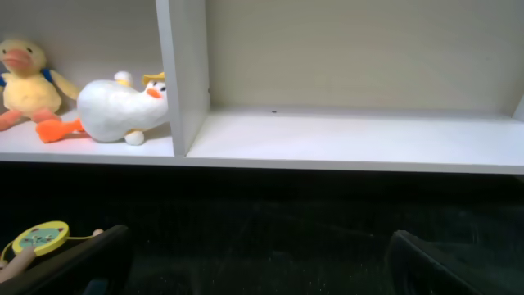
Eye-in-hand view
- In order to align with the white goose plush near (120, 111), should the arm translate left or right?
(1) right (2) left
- (2) left
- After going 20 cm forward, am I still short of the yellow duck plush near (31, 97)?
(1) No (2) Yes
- (2) Yes
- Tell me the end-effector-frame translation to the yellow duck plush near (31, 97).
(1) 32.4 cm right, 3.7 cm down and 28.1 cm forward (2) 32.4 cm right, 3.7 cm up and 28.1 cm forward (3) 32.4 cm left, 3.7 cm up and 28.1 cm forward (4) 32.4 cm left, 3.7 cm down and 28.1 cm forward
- (4) 32.4 cm left, 3.7 cm down and 28.1 cm forward
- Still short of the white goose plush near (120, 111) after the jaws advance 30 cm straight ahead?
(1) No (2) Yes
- (1) No
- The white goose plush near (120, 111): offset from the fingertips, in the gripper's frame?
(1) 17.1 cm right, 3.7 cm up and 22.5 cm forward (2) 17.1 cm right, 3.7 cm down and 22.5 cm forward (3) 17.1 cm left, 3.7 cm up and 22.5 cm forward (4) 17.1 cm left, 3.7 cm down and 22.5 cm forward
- (4) 17.1 cm left, 3.7 cm down and 22.5 cm forward
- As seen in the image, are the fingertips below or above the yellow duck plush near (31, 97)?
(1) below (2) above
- (1) below
